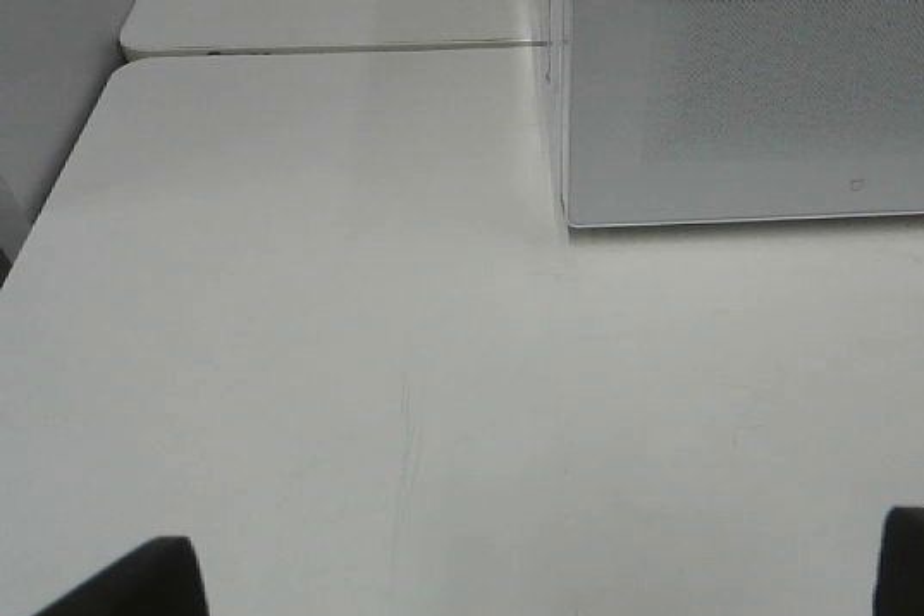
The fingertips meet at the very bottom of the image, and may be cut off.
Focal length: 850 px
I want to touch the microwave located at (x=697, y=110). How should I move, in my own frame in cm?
Right by 8.9 centimeters, up by 4.2 centimeters, forward by 38.9 centimeters.
